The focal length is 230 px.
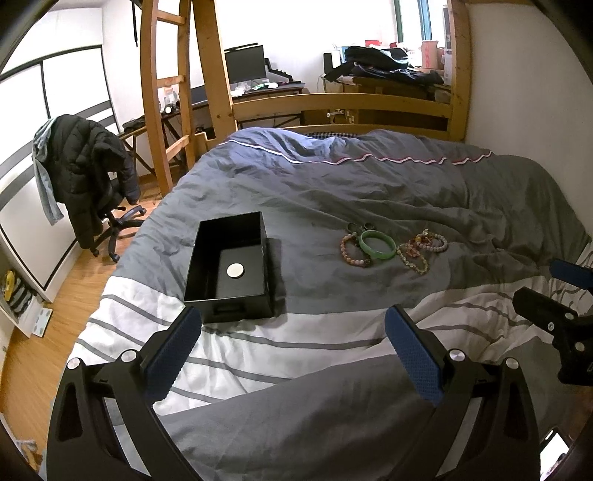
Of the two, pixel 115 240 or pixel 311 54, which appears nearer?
pixel 115 240

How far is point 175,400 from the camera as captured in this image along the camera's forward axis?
0.736 feet

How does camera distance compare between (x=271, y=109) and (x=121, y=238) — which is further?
(x=121, y=238)

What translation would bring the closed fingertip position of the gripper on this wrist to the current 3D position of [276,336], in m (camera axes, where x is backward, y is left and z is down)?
(-0.166, 0.025, 0.088)

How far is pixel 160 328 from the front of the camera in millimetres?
301

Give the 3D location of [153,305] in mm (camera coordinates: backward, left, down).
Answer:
(-317, 232, 97)

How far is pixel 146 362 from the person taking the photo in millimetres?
61

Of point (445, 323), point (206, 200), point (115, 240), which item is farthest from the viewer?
point (115, 240)

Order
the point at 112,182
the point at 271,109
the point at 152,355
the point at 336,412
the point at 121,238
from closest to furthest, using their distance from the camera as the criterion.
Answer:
the point at 152,355, the point at 336,412, the point at 271,109, the point at 112,182, the point at 121,238

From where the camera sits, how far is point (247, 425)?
0.158 m

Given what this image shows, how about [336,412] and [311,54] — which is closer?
[336,412]

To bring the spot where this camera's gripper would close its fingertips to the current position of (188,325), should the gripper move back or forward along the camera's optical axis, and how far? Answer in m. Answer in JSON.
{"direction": "back", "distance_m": 0.037}

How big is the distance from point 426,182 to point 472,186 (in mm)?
159

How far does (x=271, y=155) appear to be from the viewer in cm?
63.0

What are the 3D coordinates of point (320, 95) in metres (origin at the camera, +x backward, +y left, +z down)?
(-0.765, -0.102, -0.603)

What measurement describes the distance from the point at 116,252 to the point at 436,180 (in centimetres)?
187.4

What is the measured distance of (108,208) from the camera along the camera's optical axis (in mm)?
1112

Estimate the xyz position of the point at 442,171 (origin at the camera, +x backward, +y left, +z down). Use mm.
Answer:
(-543, -433, -219)

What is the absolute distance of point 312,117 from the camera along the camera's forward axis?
5.491 ft

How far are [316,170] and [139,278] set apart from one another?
0.501m

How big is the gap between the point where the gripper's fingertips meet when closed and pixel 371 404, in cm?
15.0

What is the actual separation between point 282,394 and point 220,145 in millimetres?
655

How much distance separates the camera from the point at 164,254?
1.298 feet

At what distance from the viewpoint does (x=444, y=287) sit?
0.950 feet

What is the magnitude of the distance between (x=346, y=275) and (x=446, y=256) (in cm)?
18.8

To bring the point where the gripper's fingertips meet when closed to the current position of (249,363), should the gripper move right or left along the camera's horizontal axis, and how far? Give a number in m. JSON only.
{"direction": "left", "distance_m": 0.059}

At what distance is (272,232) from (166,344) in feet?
1.257
